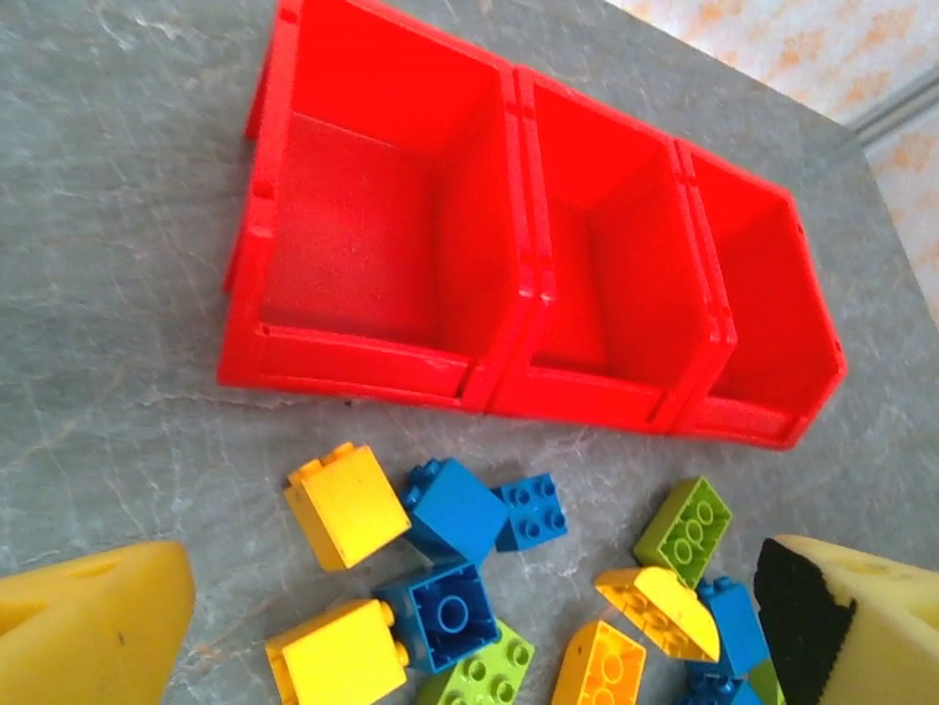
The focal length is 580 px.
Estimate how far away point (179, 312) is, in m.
0.253
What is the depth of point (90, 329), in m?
0.233
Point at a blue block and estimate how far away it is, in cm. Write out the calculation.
Position in the image: (445, 620)
Opposite edges: (395, 634), (487, 600)
Apparent span = sqrt((487 - 395)**2 + (634 - 600)**2) = 98 px
True span ~ 3.8 cm
Depth = focal length * true span / apparent span = 580 * 3.8 / 98 = 22.5 cm
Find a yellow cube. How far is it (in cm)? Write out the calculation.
Position in the image: (344, 503)
Opposite edges: (303, 529), (388, 483)
Apparent span = sqrt((388 - 303)**2 + (529 - 483)**2) = 97 px
True span ~ 3.9 cm
Depth = focal length * true span / apparent span = 580 * 3.9 / 97 = 23.3 cm
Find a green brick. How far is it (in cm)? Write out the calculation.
Position in the image: (680, 542)
Opposite edges: (657, 513), (717, 544)
Apparent span = sqrt((717 - 657)**2 + (544 - 513)**2) = 68 px
True span ~ 3.9 cm
Depth = focal length * true span / apparent span = 580 * 3.9 / 68 = 33.3 cm
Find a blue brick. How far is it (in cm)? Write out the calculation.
Position in the image: (458, 520)
Opposite edges: (410, 478), (488, 553)
Apparent span = sqrt((488 - 410)**2 + (553 - 478)**2) = 108 px
True span ~ 4.7 cm
Depth = focal length * true span / apparent span = 580 * 4.7 / 108 = 25.2 cm
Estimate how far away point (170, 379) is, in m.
0.241
